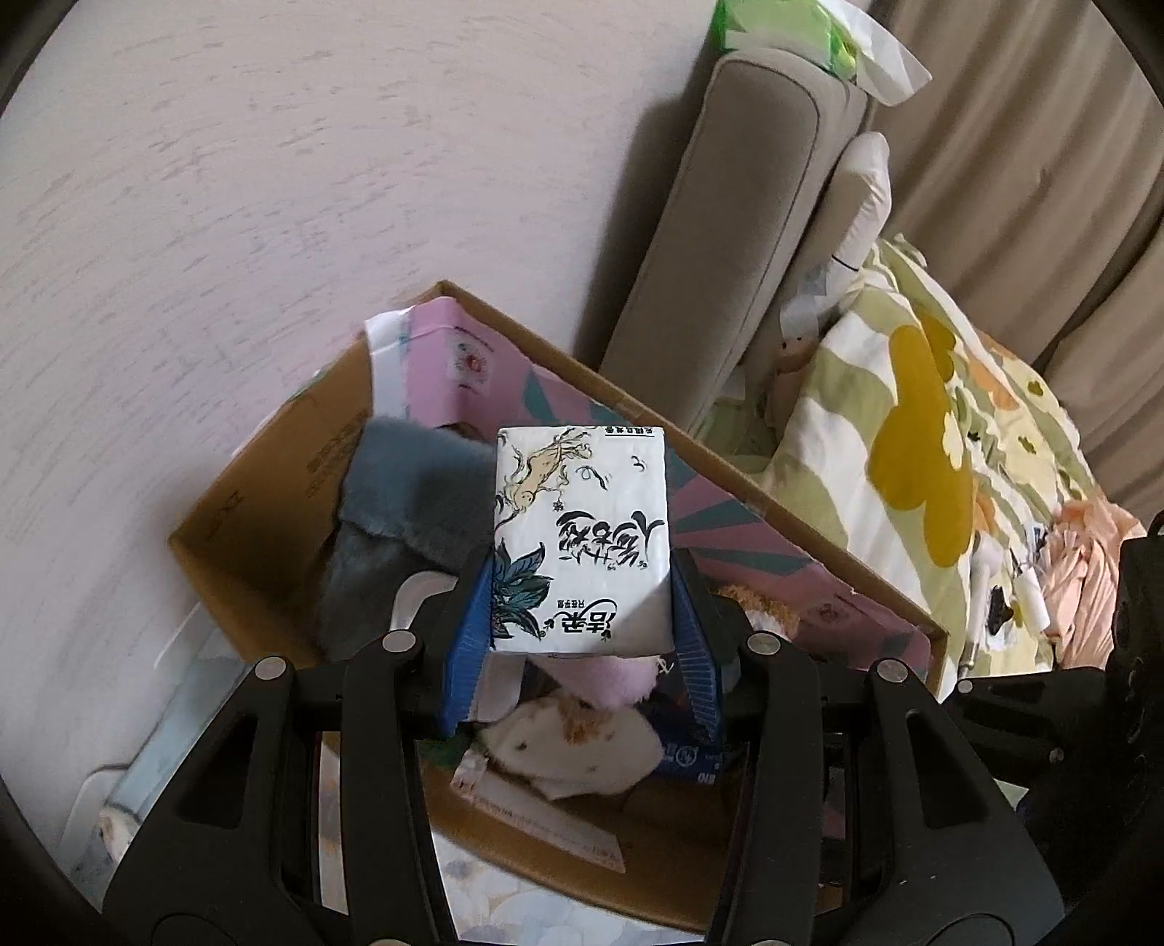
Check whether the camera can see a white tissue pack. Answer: Yep
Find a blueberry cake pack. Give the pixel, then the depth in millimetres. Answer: This photo doesn't show any blueberry cake pack.
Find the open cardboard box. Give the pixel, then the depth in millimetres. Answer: 241,510, 158 millimeters
